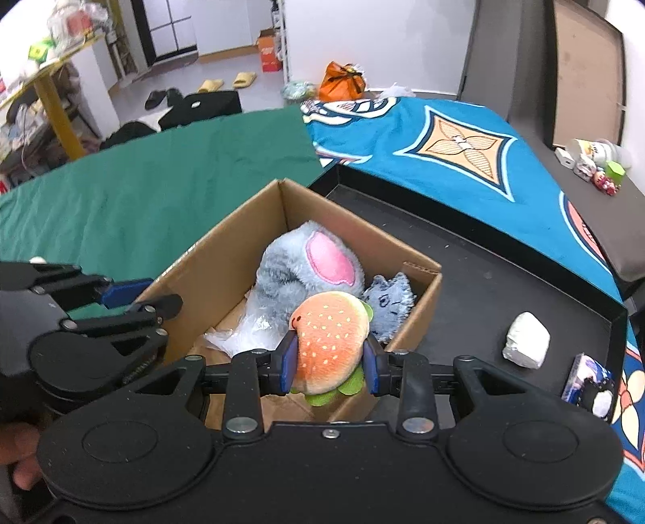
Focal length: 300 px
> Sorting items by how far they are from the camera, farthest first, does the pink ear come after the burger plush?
No
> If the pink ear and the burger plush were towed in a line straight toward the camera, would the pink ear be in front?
No
